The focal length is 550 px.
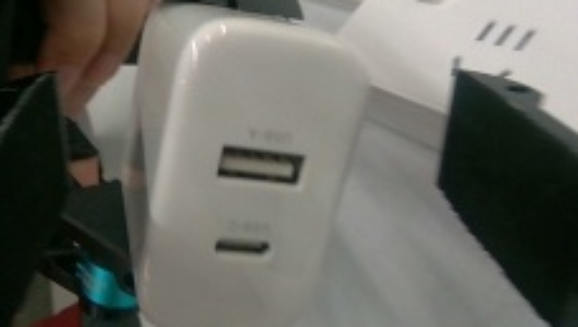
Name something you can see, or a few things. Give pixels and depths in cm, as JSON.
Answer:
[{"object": "charger", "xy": [244, 188], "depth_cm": 8.8}]

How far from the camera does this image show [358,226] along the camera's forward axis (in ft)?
0.65

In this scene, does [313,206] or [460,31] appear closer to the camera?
[313,206]

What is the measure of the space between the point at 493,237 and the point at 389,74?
0.09 metres

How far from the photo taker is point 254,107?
0.08 m

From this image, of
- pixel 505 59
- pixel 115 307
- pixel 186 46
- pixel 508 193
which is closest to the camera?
pixel 186 46

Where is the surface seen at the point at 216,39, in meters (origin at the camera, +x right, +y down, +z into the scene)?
(-0.010, -0.017, 0.076)

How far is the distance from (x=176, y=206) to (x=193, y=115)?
0.050 ft

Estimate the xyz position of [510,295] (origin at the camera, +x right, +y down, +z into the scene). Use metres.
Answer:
(0.059, 0.036, 0.162)

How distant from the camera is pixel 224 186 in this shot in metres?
0.09

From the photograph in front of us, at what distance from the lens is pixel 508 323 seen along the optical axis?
6.23 inches

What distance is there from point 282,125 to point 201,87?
1.4cm

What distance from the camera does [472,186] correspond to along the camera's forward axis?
4.34 inches

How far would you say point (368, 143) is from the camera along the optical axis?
216mm

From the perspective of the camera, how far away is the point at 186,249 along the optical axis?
0.292 feet

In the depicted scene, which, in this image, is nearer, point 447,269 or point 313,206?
point 313,206

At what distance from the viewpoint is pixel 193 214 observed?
87 mm
